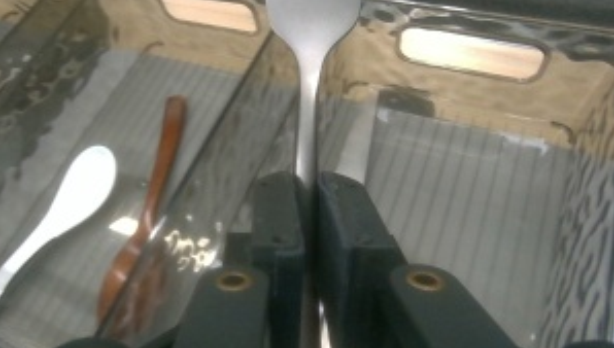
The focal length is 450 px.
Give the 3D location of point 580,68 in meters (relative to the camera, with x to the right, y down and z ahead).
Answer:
(0.150, -0.058, 0.262)

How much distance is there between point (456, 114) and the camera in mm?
312

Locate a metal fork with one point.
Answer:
(310, 54)

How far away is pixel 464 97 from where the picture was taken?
1.013 ft

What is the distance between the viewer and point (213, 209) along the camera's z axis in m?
0.256

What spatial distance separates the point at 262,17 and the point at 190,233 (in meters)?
0.161

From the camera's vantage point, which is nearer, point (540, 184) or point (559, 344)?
point (559, 344)

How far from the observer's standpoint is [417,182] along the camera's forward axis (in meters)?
0.289

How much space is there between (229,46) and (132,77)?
0.087 m

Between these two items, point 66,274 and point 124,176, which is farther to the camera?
point 124,176

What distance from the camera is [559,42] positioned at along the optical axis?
25.3 centimetres

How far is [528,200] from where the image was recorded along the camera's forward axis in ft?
0.911

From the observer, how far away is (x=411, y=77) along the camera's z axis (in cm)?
31.4

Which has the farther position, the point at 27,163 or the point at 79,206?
the point at 27,163

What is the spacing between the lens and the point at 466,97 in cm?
30.8

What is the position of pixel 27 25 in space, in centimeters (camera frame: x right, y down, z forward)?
(-20.2, -10.8, 30.6)

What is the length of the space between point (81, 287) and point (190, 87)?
169mm

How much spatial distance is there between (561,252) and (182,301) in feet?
0.678
